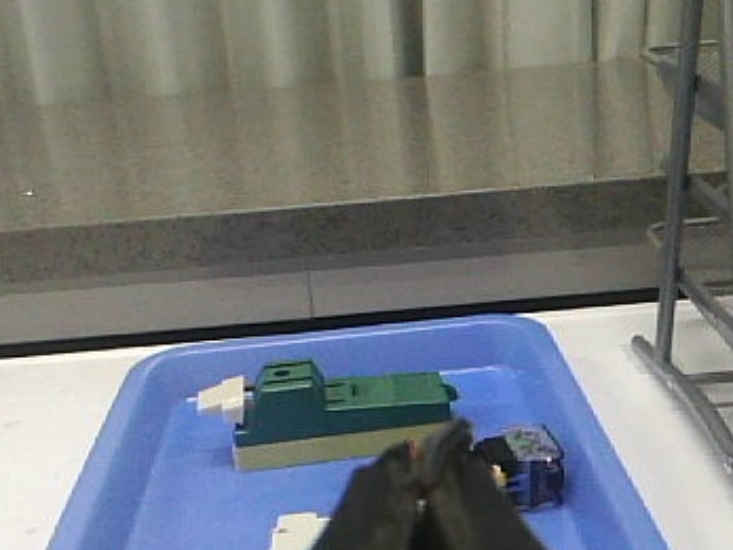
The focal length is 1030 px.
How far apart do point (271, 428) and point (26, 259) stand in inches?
10.76

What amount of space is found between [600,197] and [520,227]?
0.195 ft

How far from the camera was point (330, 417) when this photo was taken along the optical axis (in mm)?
557

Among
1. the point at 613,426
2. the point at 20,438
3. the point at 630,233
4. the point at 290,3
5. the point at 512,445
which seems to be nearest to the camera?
the point at 512,445

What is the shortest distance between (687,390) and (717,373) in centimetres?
4.2

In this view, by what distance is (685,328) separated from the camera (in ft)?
2.200

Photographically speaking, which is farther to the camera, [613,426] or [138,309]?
[138,309]

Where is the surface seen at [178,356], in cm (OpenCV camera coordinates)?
(-11.7, 5.1, 65.2)

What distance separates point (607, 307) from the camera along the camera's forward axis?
73.9 centimetres

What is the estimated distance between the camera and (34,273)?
73.9 centimetres

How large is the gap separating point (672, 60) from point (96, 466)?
0.377 metres

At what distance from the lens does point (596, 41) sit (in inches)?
50.40

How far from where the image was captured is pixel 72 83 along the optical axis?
1299 mm

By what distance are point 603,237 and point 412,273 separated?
138 mm

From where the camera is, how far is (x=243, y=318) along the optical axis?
0.755m

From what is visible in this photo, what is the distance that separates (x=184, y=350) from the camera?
2.156ft

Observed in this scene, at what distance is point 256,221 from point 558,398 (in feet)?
0.889

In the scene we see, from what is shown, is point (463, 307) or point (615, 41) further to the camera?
point (615, 41)

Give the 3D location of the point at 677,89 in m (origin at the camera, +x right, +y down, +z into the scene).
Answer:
(0.161, -0.096, 0.531)

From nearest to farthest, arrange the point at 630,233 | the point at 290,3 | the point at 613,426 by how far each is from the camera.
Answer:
the point at 613,426 → the point at 630,233 → the point at 290,3

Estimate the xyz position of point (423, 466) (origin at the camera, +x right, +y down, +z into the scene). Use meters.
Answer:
(0.006, 0.021, 0.115)

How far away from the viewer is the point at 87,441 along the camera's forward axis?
2.034ft

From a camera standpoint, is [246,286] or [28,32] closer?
[246,286]
